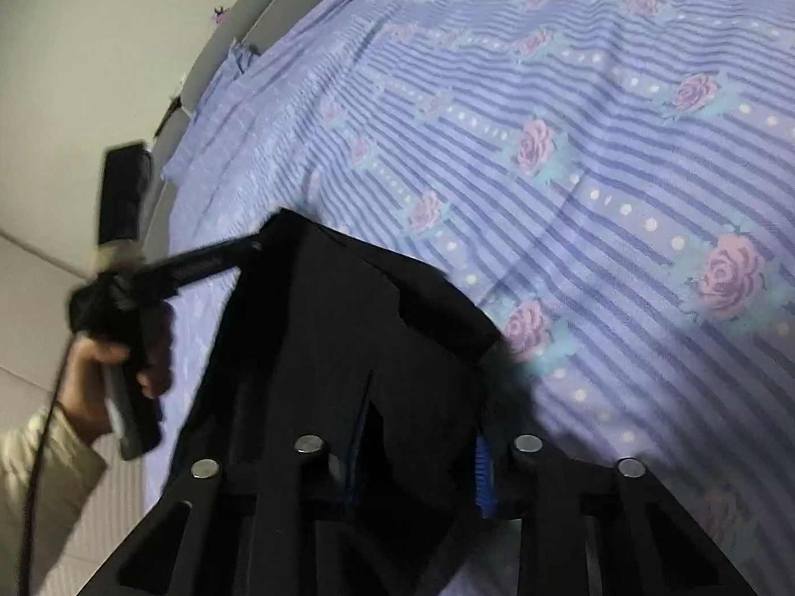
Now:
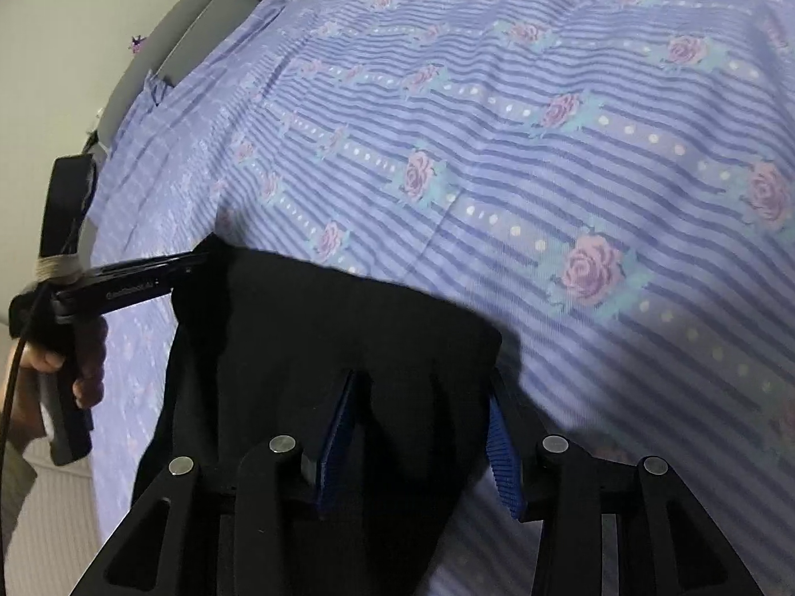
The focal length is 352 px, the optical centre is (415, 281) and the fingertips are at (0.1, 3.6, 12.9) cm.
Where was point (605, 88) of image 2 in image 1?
[741, 72]
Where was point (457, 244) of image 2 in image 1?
[580, 232]
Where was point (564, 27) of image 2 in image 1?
[683, 1]
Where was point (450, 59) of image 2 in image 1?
[565, 24]
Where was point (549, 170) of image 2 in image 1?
[688, 158]
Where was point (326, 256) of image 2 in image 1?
[422, 228]
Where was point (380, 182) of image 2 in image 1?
[489, 150]
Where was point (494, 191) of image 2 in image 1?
[624, 175]
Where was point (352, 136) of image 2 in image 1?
[456, 99]
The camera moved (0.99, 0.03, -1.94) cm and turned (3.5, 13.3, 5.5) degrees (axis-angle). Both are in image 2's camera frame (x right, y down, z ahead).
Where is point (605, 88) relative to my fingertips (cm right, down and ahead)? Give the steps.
In image 1: (741, 72)
Lens distortion: too large to triangulate
Estimated depth ≈ 11.0 cm
Right of the camera ≈ 7.6 cm
Down from the camera ≈ -7.7 cm
From the fingertips = (right, down, depth) − fingertips = (7.6, -7.7, 11.0) − (0.1, 3.6, 12.9) = (7.5, -11.3, -1.9) cm
Is that point where the fingertips would close? no
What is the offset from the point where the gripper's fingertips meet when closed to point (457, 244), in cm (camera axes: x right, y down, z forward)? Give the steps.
In image 1: (580, 232)
Lens distortion: too large to triangulate
Estimated depth ≈ 12.7 cm
Right of the camera = (x − centre x) × depth ÷ focal length = (457 − 415) × 12.7 ÷ 352 = 1.5 cm
Down from the camera = (y − centre y) × depth ÷ focal length = (244 − 281) × 12.7 ÷ 352 = -1.3 cm
From the fingertips = (right, down, depth) − fingertips = (1.5, -1.3, 12.7) − (0.1, 3.6, 12.9) = (1.4, -4.9, -0.2) cm
Is that point where the fingertips would close? no
